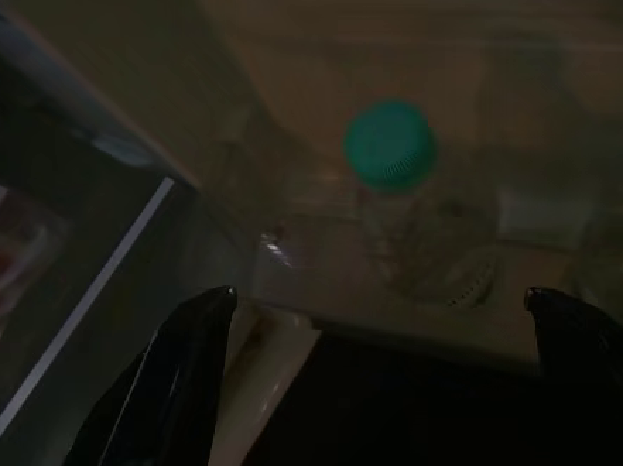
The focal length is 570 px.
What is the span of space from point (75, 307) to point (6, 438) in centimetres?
11.1

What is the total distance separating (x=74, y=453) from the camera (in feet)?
0.24

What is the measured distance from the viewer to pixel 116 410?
3.08 inches

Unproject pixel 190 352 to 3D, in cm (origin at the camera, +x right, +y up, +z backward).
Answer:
(-1.8, -1.7, -8.7)

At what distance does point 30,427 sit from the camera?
0.49 m

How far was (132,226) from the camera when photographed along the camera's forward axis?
0.51m

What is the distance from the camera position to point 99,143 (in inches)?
21.27

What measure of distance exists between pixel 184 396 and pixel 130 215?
1.527 ft

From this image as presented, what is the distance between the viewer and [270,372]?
2.308ft

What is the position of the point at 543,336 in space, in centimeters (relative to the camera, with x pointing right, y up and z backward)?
(4.2, -1.9, -10.5)

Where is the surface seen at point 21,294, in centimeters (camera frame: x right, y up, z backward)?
(-24.9, -5.2, -51.0)

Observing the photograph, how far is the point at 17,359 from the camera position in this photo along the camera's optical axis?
0.51m

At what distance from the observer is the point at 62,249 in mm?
526

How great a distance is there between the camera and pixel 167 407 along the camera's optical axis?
0.08m
